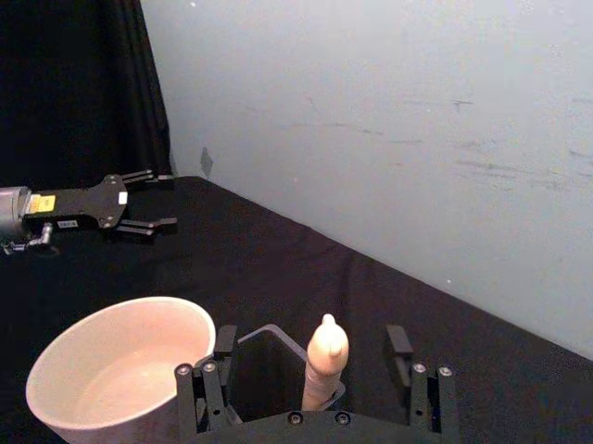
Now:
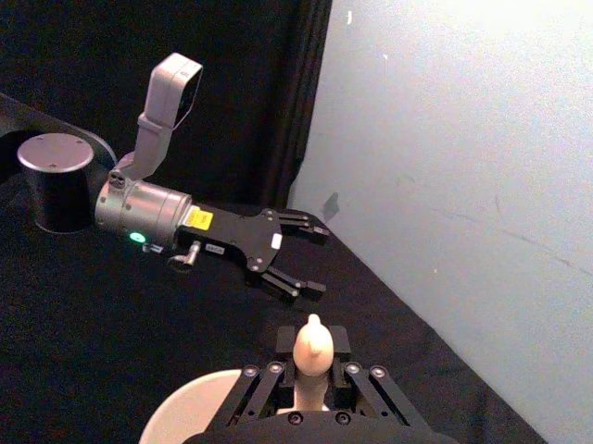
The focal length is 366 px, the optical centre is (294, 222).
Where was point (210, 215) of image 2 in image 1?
[52, 197]
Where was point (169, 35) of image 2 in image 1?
out of view
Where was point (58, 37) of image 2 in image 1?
out of view
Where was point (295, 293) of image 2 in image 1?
[149, 232]
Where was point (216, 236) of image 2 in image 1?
[63, 212]
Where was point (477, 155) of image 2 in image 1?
[287, 69]
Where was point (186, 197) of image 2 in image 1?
[20, 189]
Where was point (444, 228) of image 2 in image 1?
[288, 140]
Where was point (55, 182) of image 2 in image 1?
out of view
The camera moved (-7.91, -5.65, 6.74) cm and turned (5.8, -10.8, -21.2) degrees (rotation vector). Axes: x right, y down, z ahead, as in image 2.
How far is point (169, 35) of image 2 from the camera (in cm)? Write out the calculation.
Match in image 1: out of view, so can't triangulate
Depth ≈ 78.5 cm
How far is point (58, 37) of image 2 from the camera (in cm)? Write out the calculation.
Match in image 1: out of view, so can't triangulate
Depth ≈ 71.0 cm
